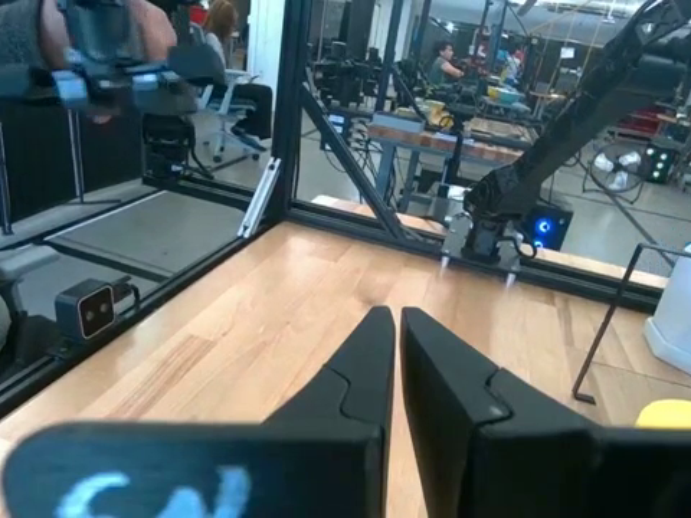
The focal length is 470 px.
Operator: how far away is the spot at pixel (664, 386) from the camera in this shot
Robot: ~44.1 cm
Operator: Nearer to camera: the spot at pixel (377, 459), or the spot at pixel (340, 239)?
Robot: The spot at pixel (377, 459)
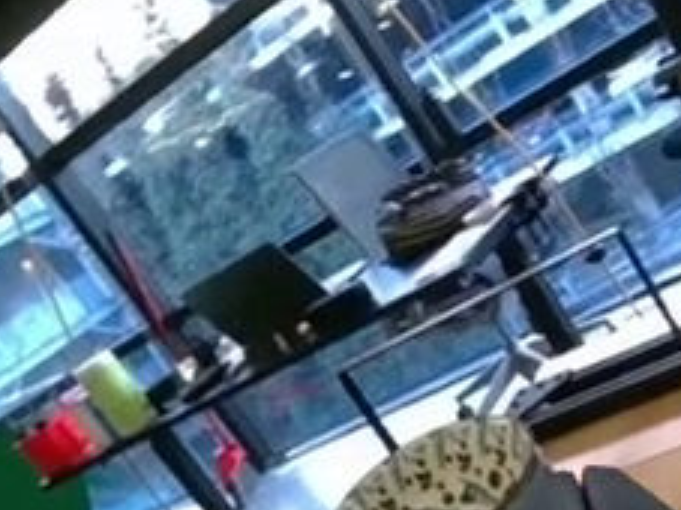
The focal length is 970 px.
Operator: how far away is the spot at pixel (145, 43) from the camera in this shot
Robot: ~364.0 cm
